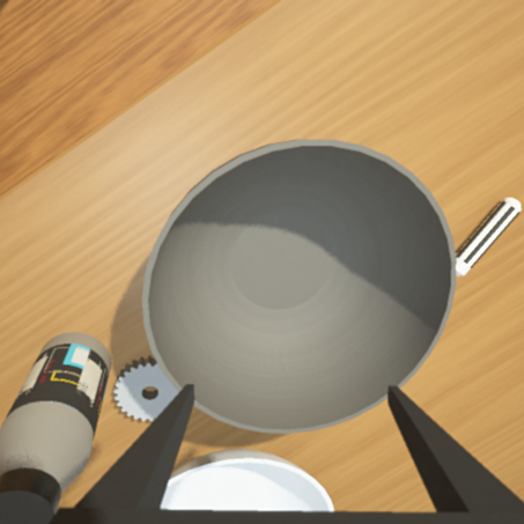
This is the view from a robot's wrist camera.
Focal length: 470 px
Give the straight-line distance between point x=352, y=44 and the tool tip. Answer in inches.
About 8.2 inches.
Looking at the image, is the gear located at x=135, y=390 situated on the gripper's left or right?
Left.
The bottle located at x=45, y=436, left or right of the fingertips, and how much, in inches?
4.5 inches to the left.
